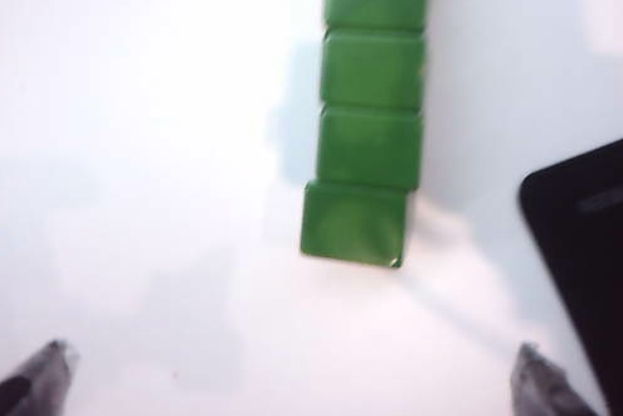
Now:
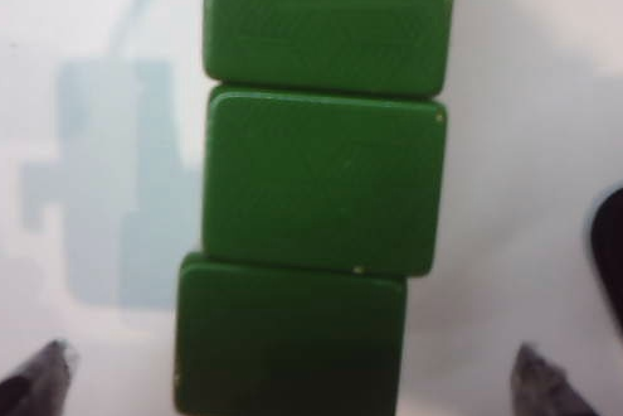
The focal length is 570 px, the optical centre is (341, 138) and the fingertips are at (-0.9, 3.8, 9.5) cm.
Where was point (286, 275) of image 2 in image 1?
[352, 188]
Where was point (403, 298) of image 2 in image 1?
[405, 200]
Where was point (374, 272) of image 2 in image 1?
[391, 186]
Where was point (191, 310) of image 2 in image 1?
[309, 206]
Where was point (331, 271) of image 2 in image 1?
[372, 186]
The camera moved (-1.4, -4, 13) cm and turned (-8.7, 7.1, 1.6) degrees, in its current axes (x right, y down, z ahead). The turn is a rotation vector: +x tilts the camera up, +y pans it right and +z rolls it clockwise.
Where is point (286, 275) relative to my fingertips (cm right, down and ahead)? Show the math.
Same point in image 1: (352, 188)
Lens distortion: small
Without the rotation = (352, 188) rotated by (8.7, -7.1, -1.6) degrees = (281, 102)
Disparity in y = 102 − 275 = -173 px
Pixels from centre = 102 − 138 = -36 px
Depth = (focal length × move down − pixels from centre × move ahead) / disparity = (570 × (-4) − (-36) × 13) / (-173) = (-2280 − (-468)) / (-173) = -1812 / (-173) = 10.5 cm
Right of the camera = (x − centre x) × depth / focal length = (286 − 341) × 10.5 / 570 = -1.0 cm
Down from the camera = (y − centre y) × depth / focal length = (275 − 138) × 10.5 / 570 = 2.5 cm
Offset = (right, down, depth) − fingertips = (-1.0, 2.5, 10.5) − (-0.9, 3.8, 9.5) = (-0.1, -1.3, 1.0) cm
Between the fingers? maybe
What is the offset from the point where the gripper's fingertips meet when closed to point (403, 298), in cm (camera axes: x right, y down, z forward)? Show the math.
Same point in image 1: (405, 200)
Lens distortion: small
Without the rotation = (405, 200) rotated by (8.7, -7.1, -1.6) degrees = (334, 112)
Disparity in y = 112 − 298 = -186 px
Pixels from centre = 112 − 138 = -26 px
Depth = (focal length × move down − pixels from centre × move ahead) / disparity = (570 × (-4) − (-26) × 13) / (-186) = (-2280 − (-338)) / (-186) = -1942 / (-186) = 10.4 cm
Right of the camera = (x − centre x) × depth / focal length = (403 − 341) × 10.4 / 570 = 1.1 cm
Down from the camera = (y − centre y) × depth / focal length = (298 − 138) × 10.4 / 570 = 2.9 cm
Offset = (right, down, depth) − fingertips = (1.1, 2.9, 10.4) − (-0.9, 3.8, 9.5) = (2.0, -0.9, 0.9) cm
Between the fingers? maybe
